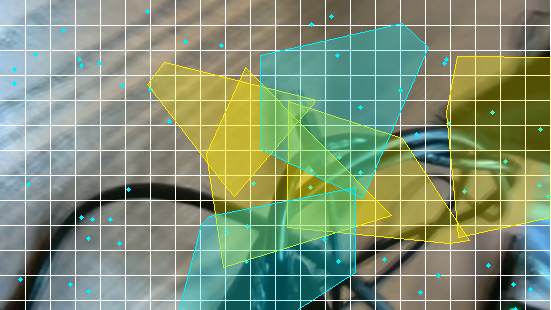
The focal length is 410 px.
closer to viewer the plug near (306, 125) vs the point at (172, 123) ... the point at (172, 123)
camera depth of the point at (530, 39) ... 65.9 centimetres
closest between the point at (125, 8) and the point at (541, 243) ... the point at (125, 8)
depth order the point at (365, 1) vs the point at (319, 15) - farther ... the point at (365, 1)
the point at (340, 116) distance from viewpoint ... 25.3 centimetres
